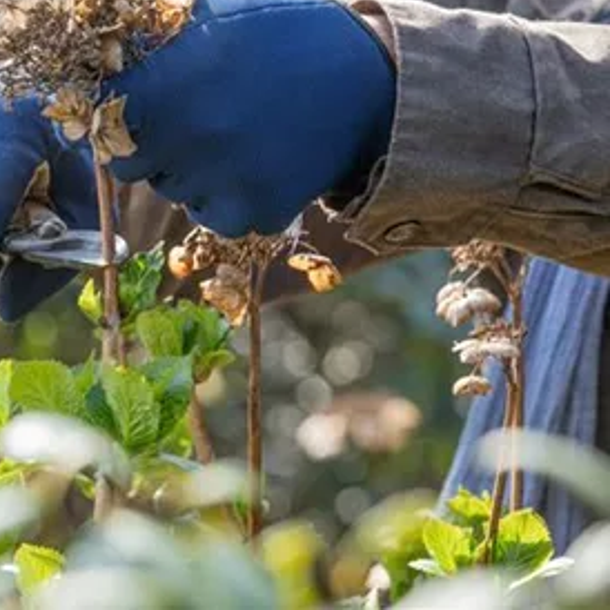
<question>Range to the sleeve cuff at (446, 130), in metres?</question>
<answer>Roughly 1.39 m.</answer>
<question>What's the distance to the pruning shears at (54, 234) from the camera position, in metres?</question>
<answer>Roughly 1.44 m.</answer>
<question>distance the pruning shears at (54, 234) and the dead flower stalk at (72, 58)
Measure in metres.</question>
<answer>Roughly 0.16 m.</answer>
<question>depth of the dead flower stalk at (72, 58)
Measure in metres.</question>
<answer>Roughly 1.29 m.</answer>
